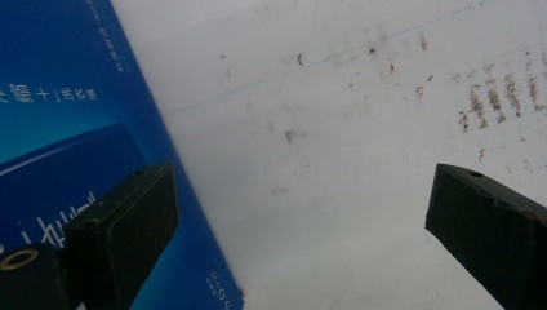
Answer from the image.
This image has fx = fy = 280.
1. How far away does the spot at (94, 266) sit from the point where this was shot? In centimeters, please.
6.0
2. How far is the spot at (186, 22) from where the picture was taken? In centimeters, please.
18.2
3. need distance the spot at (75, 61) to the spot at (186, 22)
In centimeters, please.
7.6
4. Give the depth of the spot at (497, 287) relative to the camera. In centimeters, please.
6.9
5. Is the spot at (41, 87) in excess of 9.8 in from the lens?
No.
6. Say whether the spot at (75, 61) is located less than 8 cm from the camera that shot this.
No.
